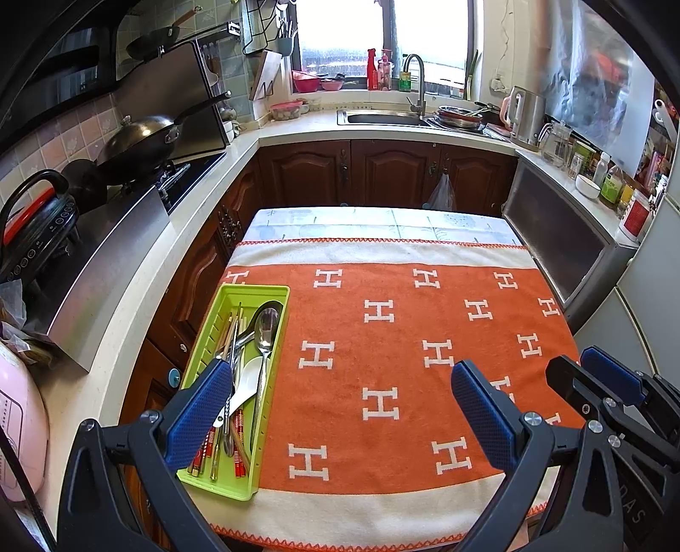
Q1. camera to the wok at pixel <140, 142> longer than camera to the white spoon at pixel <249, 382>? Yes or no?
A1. yes

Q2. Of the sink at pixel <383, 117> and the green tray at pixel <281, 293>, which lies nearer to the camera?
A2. Should be the green tray.

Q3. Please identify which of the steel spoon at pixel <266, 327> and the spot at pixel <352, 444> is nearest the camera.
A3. The spot at pixel <352, 444> is closer to the camera.

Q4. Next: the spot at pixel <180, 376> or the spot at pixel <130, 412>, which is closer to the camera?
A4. The spot at pixel <130, 412> is in front.

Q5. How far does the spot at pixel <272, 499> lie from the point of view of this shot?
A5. Roughly 8.7 inches from the viewpoint.

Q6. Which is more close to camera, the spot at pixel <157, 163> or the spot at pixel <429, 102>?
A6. The spot at pixel <157, 163>, I think.

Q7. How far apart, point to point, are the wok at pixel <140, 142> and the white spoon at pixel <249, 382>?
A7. Roughly 24.0 inches.

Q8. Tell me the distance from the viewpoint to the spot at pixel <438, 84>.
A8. That's 42.8 inches.

